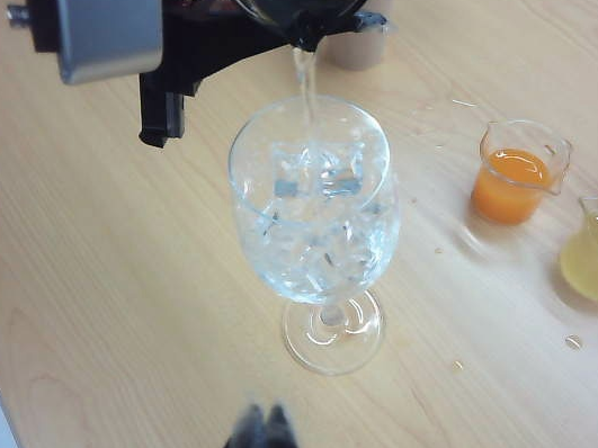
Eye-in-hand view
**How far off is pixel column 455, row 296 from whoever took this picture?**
~0.374 metres.

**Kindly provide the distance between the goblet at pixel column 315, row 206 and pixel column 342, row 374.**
~0.173 metres.

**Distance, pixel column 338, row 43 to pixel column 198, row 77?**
~0.308 metres.

